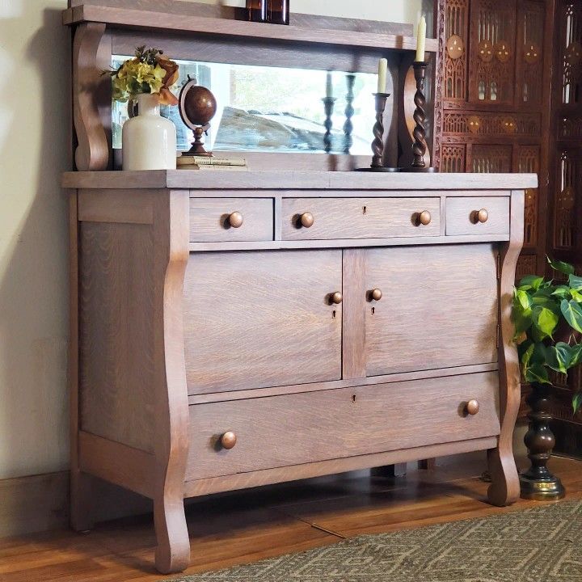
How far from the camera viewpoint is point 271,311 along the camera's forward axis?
2.57m

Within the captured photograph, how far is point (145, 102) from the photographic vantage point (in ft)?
8.57

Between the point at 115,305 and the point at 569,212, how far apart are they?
177cm

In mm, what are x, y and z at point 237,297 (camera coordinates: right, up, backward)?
(-129, -17, -2514)

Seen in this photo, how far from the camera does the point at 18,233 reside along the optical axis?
8.93ft

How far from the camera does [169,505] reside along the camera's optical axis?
243 cm

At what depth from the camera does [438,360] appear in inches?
113

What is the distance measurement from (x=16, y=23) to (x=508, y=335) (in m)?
1.57

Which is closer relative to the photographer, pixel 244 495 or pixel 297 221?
pixel 297 221

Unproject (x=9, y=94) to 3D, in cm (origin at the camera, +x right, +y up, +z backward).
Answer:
(-72, 50, -268)

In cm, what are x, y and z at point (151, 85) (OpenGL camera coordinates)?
(-35, 51, -260)

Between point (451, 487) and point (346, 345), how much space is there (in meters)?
0.79

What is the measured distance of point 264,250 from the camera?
2.55 meters

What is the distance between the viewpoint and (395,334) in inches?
109

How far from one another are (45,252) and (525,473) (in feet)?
5.10

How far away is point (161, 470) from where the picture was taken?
2.42 metres

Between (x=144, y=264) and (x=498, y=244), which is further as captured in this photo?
(x=498, y=244)

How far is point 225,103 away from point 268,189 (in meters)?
0.55

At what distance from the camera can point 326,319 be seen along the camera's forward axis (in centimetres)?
265

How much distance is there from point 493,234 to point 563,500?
82 cm
